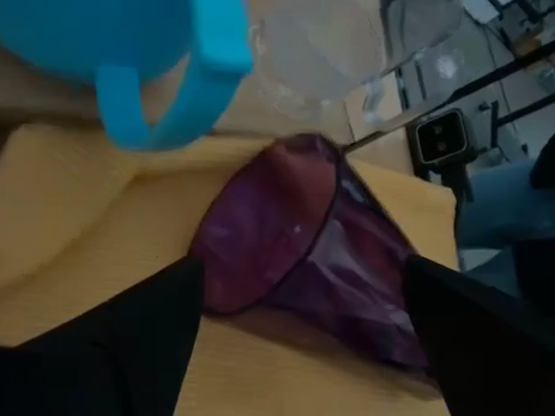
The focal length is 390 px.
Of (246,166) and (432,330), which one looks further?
(246,166)

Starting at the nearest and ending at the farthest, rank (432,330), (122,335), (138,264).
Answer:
1. (122,335)
2. (432,330)
3. (138,264)

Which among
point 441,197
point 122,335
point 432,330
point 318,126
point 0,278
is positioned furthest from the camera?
point 441,197

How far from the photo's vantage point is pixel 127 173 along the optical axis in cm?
15.6

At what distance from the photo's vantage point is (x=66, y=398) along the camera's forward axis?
47 mm

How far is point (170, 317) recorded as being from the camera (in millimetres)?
79

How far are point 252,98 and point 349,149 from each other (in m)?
0.07

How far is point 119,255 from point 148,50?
83mm

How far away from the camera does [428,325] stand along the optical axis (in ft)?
0.30

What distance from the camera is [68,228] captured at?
0.14 meters

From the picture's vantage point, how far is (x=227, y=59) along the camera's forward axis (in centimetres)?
8.5

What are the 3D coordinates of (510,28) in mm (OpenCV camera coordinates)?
(2211, -1709, 3661)

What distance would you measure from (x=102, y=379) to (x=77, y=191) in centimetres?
10.6

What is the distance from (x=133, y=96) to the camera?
0.12 meters

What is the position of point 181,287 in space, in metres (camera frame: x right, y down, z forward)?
(-0.021, 0.017, 0.085)

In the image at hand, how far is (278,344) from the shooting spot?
0.21 meters

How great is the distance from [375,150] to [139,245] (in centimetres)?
24.1

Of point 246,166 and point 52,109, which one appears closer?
point 52,109

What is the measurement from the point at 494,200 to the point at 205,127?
0.64 meters

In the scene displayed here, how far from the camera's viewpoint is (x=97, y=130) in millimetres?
150

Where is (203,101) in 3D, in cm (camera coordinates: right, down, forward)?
(-1.7, -2.5, 8.9)

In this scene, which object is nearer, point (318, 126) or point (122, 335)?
point (122, 335)

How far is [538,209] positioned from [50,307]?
64.0 centimetres
